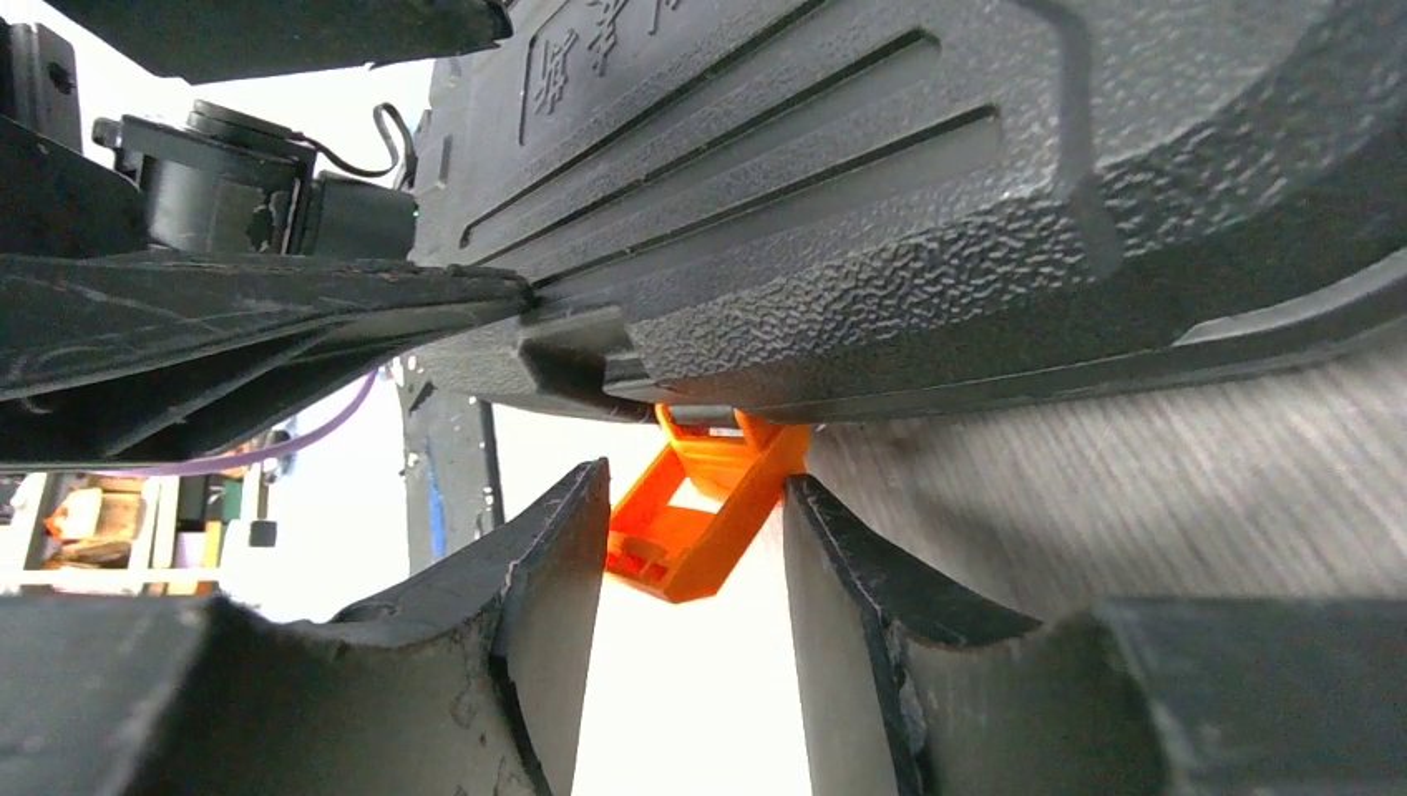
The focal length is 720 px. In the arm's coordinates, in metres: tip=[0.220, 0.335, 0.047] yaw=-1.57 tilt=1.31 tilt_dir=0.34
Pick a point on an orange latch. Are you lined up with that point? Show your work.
Orange latch: pixel (676, 548)
Going straight down, the gripper lands at: (692, 481)
Offset right in the picture ≈ 0.001 m
Offset up in the picture ≈ -0.014 m
Picture right, in the arm's axes = (cos(yaw), sin(yaw)) = (cos(-1.57), sin(-1.57)) = (0.001, -1.000)
Picture up, in the arm's axes = (-sin(yaw), cos(yaw)) = (1.000, 0.001)
Move = offset right × picture right + offset up × picture up = 0.001 × (0.001, -1.000) + (-0.014) × (1.000, 0.001) = (-0.014, -0.001) m
Target = tip + move = (0.220, 0.335) + (-0.014, -0.001) = (0.206, 0.334) m
Distance to move = √((-0.014)² + (-0.001)²) = 0.014 m
Lined up (within 0.02 m)? 0.014 < 0.02, so yes
